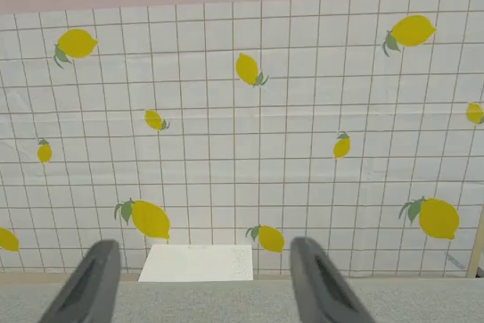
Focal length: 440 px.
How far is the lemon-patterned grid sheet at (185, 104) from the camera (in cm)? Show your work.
True size: about 45.7 cm
Opposite edges: (184, 4), (188, 243)
Size in the image = sqrt((188 - 184)^2 + (243 - 4)^2) = 239 px
Depth = focal length * true size / size in the image = 440 * 45.7 / 239 = 84.1 cm
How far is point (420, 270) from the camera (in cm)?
90.5
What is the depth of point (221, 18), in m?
0.74
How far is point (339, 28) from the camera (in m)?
0.73
